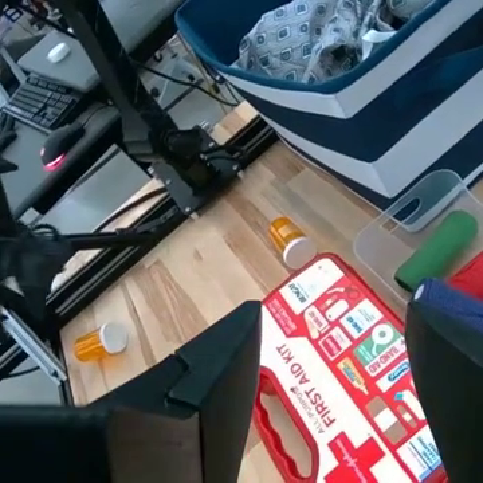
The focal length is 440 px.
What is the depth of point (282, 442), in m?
0.420
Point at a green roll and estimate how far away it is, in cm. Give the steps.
Location: (436, 254)
Endpoints: (407, 288), (473, 216)
Size in pixels = sqrt((473 - 407)^2 + (288 - 216)^2) = 98 px
Real size: about 10.9 cm
Distance = focal length * real size / size in pixels = 440 * 10.9 / 98 = 48.9 cm
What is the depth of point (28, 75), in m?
1.241
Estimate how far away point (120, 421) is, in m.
0.038
